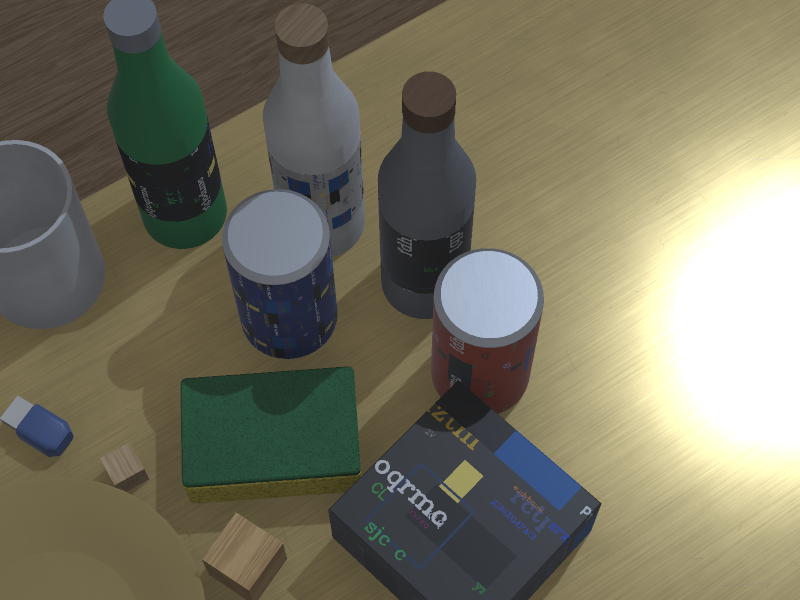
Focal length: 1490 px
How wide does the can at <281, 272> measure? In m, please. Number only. 0.063
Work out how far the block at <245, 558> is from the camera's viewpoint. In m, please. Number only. 0.911
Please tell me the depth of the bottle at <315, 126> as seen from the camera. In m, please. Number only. 0.899
